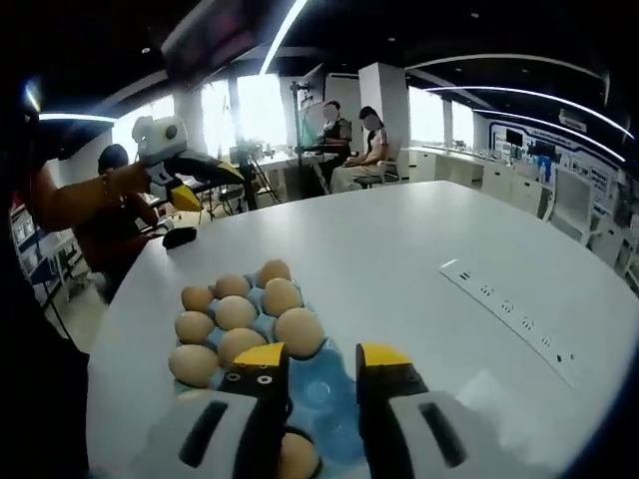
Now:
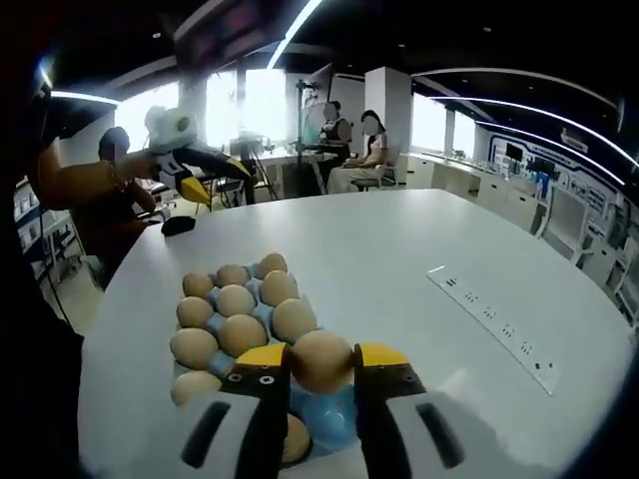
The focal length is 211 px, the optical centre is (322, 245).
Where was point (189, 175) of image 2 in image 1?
[179, 184]
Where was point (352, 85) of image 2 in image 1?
[347, 83]
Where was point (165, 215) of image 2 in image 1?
[168, 227]
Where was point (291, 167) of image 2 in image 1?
[292, 170]
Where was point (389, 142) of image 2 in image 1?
[389, 137]
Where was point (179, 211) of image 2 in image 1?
[182, 222]
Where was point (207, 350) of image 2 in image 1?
[207, 366]
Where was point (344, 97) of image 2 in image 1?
[341, 96]
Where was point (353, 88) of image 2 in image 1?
[349, 86]
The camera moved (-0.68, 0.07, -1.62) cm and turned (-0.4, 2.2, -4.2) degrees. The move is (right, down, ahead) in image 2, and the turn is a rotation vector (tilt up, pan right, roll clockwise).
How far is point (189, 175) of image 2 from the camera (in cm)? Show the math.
In image 1: (179, 184)
Lens distortion: too large to triangulate
Depth ≈ 22.3 cm
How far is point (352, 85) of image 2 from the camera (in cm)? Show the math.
In image 1: (347, 83)
Lens distortion: too large to triangulate
Depth ≈ 384.6 cm
